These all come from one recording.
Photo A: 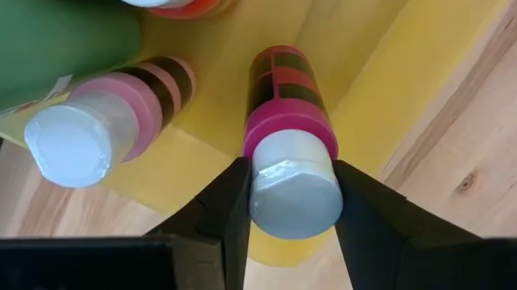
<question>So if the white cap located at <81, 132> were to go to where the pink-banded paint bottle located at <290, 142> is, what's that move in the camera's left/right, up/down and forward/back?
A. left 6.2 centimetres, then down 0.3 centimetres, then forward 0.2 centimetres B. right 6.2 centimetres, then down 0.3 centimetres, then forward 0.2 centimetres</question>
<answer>B.</answer>
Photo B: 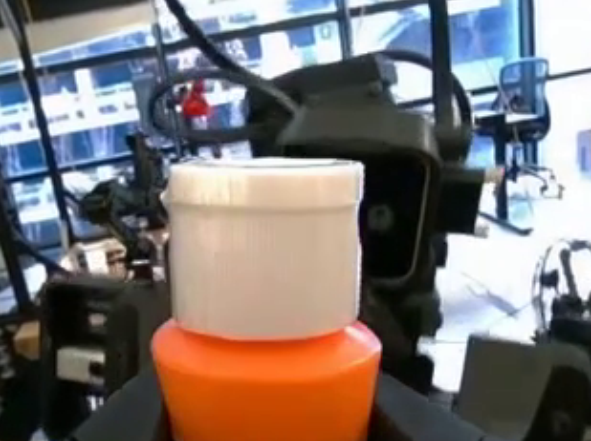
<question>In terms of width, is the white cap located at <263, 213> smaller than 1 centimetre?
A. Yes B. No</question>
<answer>B.</answer>
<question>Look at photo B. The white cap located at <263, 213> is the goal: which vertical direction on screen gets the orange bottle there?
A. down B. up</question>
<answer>B.</answer>
